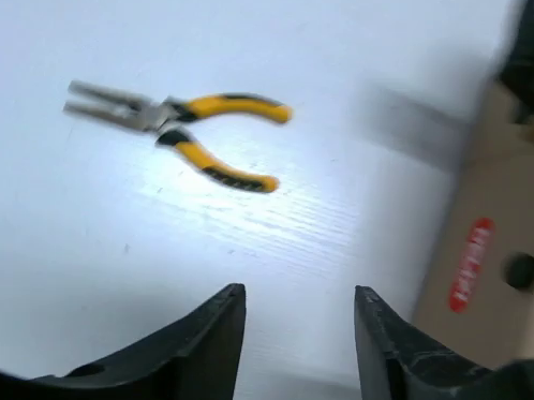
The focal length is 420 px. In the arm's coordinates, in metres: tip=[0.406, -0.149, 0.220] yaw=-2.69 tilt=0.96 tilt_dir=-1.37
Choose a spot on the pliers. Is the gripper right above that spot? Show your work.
Pliers: at (130, 109)
Where the gripper would land: (225, 275)
Error right in the image ≈ -0.074 m
Error up in the image ≈ 0.126 m
Image right, in the arm's axes = (cos(yaw), sin(yaw)) = (cos(-2.69), sin(-2.69)) = (-0.900, -0.436)
Image up, in the arm's axes = (-sin(yaw), cos(yaw)) = (0.436, -0.900)
Move = error right · image right + error up · image up = -0.074 · (-0.900, -0.436) + 0.126 · (0.436, -0.900) = (0.122, -0.081) m
New position = tip + move = (0.406, -0.149) + (0.122, -0.081) = (0.528, -0.230) m
Length of the move = √(0.122² + (-0.081)²) = 0.146 m
Lined up (within 0.02 m)? 0.146 ≥ 0.02, so no
